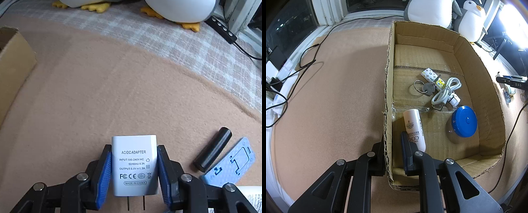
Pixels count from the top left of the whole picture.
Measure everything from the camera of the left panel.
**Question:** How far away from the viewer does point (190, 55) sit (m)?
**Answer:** Maybe 0.189m.

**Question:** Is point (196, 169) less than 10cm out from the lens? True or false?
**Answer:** False

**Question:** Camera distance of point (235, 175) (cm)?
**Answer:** Approximately 12.2cm.

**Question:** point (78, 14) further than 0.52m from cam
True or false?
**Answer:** False

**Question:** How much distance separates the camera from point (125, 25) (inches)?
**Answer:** The depth is 8.4in.

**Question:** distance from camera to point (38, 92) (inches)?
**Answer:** The depth is 6.7in.

